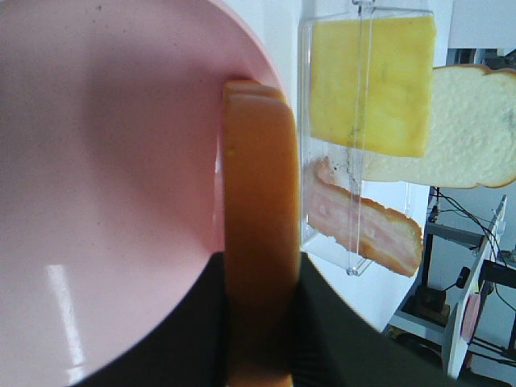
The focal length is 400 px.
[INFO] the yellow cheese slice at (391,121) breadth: 7.9 cm
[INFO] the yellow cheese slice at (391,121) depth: 24.3 cm
